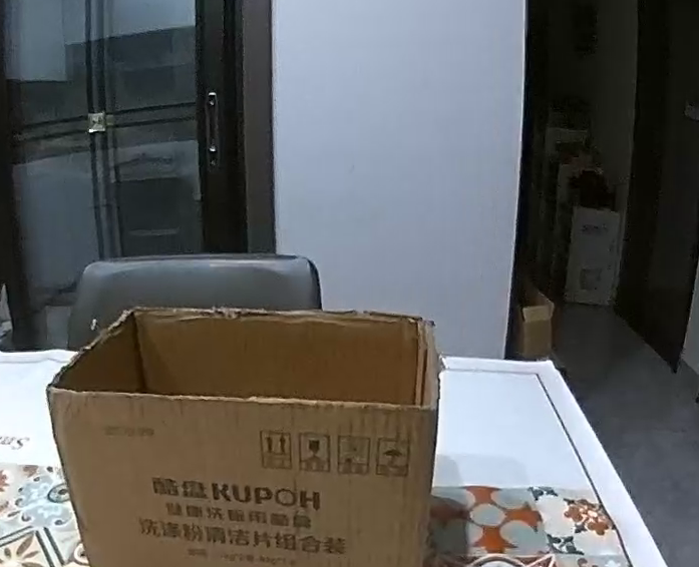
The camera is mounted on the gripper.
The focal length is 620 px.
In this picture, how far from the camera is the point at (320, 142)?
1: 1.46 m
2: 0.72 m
1
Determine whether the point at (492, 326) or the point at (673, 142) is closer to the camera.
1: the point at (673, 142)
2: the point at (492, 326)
2
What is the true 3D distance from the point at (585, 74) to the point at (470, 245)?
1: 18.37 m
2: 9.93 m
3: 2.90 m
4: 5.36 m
3
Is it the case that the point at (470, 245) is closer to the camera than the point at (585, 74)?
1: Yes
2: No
1
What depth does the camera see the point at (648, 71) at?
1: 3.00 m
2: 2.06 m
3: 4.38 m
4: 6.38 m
1
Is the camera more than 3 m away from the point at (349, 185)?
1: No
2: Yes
1
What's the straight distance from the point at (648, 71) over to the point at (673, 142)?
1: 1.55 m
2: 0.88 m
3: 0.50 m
3
